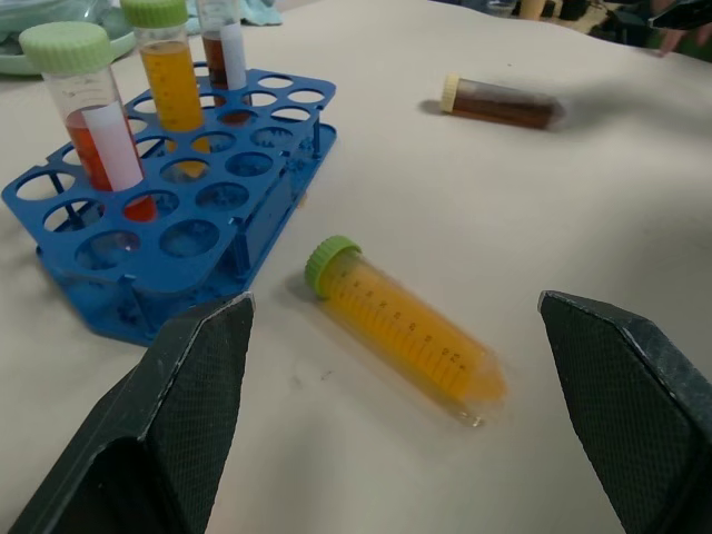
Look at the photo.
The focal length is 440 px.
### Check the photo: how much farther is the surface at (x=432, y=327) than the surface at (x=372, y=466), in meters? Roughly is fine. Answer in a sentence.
How much farther the surface at (x=432, y=327) is than the surface at (x=372, y=466) from the camera: 0.03 meters.

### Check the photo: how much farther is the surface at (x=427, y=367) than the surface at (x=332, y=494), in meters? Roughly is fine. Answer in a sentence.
How much farther the surface at (x=427, y=367) is than the surface at (x=332, y=494) from the camera: 0.03 meters.

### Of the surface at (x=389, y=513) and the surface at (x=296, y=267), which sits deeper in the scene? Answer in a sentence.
For the surface at (x=389, y=513) versus the surface at (x=296, y=267), the deeper object is the surface at (x=296, y=267).

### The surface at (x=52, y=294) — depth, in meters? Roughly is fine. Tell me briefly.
The surface at (x=52, y=294) sits 0.23 meters from the camera.

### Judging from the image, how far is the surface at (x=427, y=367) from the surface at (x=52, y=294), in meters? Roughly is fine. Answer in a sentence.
Going straight from the surface at (x=427, y=367) to the surface at (x=52, y=294) covers 0.20 meters.

